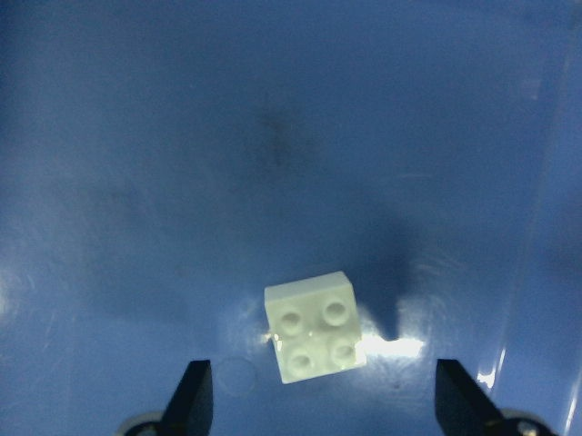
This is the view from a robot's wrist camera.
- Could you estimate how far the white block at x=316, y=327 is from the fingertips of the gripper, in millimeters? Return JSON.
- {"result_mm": 18}
